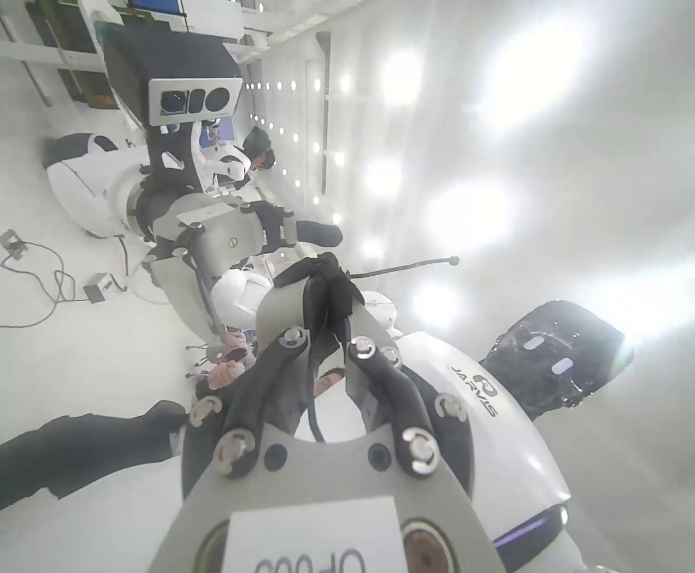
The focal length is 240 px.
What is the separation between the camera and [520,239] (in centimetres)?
330.0

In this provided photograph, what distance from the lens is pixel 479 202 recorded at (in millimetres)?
3597

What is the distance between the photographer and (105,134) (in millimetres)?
2474

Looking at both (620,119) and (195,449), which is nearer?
(195,449)

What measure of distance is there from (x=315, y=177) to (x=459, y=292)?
470.6 centimetres

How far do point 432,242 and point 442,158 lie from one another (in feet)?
4.393

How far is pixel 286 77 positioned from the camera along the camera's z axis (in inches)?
245.85

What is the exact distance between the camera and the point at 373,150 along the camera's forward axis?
15.989 ft

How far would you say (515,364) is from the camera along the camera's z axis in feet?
1.440

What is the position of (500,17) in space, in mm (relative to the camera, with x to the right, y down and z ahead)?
(2097, -3362, 3047)

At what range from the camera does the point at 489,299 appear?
12.304ft

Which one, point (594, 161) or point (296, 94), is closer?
point (594, 161)

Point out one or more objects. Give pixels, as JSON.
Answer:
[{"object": "zip tie", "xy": [402, 266]}]

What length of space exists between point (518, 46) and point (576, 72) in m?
0.781

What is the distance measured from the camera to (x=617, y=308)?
9.093 ft

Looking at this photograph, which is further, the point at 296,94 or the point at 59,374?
the point at 296,94

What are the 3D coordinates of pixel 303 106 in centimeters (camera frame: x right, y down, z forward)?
(-77.6, -453.6, 617.1)

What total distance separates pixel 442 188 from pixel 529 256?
5.381 feet
